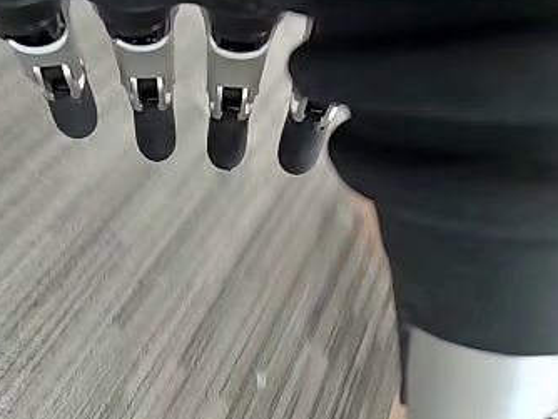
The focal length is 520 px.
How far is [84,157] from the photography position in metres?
0.732

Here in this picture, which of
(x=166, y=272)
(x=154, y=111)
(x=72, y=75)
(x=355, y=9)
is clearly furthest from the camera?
(x=166, y=272)

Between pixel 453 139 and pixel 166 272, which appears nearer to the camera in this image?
pixel 453 139

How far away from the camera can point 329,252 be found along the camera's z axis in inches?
44.07

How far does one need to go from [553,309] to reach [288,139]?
0.363 feet

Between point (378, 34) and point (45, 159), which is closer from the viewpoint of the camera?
point (378, 34)

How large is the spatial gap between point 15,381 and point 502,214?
2.058 ft

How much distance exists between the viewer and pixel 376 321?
1173mm

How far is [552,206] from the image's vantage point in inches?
2.58

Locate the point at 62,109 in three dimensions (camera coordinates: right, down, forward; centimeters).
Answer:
(-6.6, -3.1, 15.8)

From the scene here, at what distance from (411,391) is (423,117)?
0.052 meters

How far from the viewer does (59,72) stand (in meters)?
0.140

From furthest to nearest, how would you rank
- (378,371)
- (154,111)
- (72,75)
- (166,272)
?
(378,371), (166,272), (154,111), (72,75)

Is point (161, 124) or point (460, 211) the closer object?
point (460, 211)

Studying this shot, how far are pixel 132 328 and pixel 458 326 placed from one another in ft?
2.232

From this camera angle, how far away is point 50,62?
0.440 ft

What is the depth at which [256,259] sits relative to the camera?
3.086 ft

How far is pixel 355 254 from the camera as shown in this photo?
3.865 ft

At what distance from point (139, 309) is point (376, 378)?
1.978 feet

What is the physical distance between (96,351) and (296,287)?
450 millimetres

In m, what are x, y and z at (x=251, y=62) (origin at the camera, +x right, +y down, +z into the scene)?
(-0.008, -0.040, 0.152)

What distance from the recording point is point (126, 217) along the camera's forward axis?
0.755 m

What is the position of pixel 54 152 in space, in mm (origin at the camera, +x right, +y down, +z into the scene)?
(-308, -80, 698)
